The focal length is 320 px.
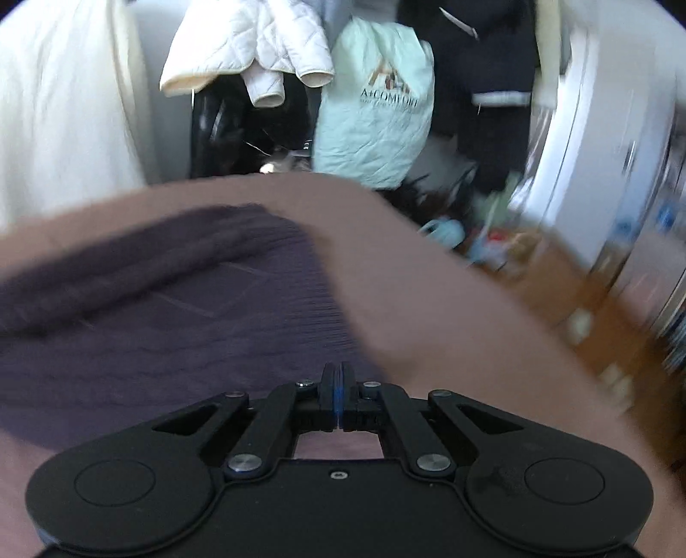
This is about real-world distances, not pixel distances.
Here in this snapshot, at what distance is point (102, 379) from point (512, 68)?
1317 millimetres

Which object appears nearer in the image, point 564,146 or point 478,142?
point 478,142

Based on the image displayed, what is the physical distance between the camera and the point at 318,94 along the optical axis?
826 millimetres

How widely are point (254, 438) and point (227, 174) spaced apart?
943mm

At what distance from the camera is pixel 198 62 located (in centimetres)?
55.6

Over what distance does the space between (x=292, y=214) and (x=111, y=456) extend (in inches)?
18.68

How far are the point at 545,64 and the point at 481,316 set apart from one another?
1160 mm

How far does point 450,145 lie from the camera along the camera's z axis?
136.3cm

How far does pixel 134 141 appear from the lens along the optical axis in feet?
2.194

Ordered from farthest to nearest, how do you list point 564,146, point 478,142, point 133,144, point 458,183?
point 564,146 > point 458,183 > point 478,142 > point 133,144

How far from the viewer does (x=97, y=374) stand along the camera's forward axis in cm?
20.4

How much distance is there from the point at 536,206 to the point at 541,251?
73.3 centimetres

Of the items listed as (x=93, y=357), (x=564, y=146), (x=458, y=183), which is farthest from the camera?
(x=564, y=146)

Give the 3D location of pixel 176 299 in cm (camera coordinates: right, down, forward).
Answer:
(-15.8, 0.6, 28.6)

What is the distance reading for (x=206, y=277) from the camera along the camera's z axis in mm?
319

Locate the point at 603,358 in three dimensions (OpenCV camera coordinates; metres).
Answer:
(1.462, 0.357, 1.261)

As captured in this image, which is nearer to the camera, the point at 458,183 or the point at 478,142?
the point at 478,142

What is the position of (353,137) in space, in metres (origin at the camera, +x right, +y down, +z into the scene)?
(0.050, -0.462, 0.866)

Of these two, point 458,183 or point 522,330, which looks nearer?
point 522,330

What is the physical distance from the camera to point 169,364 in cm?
23.1

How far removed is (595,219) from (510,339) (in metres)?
2.528

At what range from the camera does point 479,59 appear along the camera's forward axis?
0.827 meters

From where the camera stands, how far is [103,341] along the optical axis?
23.0cm
